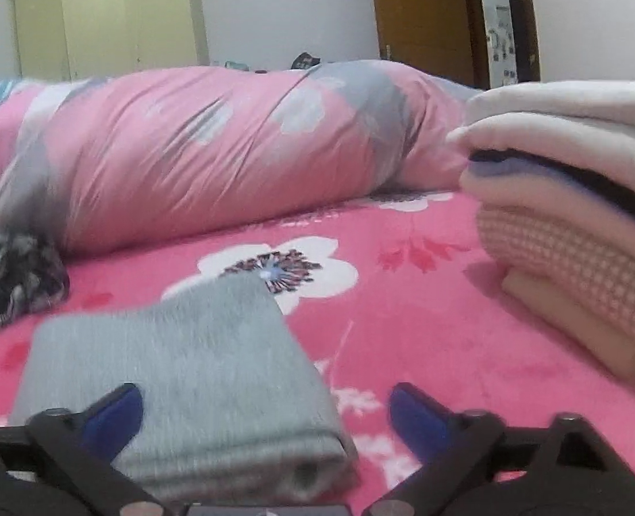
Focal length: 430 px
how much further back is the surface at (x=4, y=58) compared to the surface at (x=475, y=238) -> 104.4 centimeters.
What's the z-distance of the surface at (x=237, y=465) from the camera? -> 19.0 centimeters.
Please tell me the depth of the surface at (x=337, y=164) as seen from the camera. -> 73.7 centimeters.
